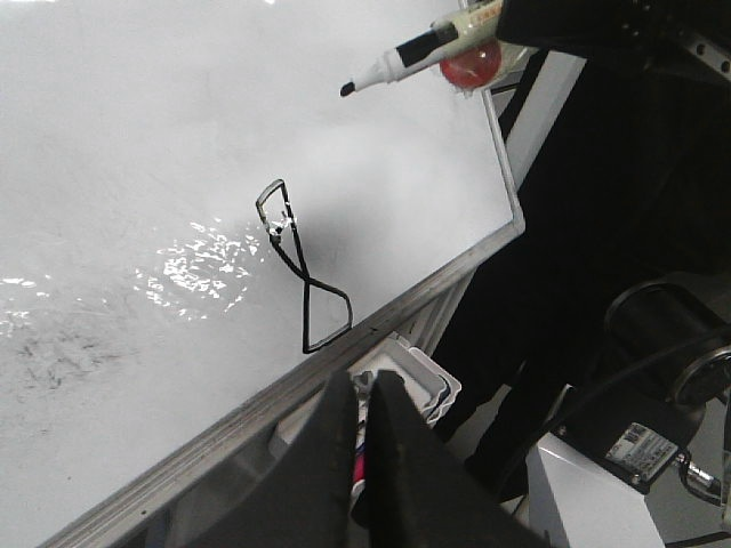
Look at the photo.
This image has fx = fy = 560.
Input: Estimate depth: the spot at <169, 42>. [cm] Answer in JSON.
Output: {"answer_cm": 29.8}
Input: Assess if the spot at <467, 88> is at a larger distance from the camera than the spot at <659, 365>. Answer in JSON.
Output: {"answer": false}
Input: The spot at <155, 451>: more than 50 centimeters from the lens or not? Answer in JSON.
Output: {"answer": false}
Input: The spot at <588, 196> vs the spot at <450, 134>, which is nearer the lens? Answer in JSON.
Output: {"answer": "spot at <450, 134>"}
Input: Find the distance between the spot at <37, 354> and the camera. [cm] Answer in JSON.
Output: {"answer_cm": 23.0}
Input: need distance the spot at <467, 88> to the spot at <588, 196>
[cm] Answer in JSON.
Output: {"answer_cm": 54.3}
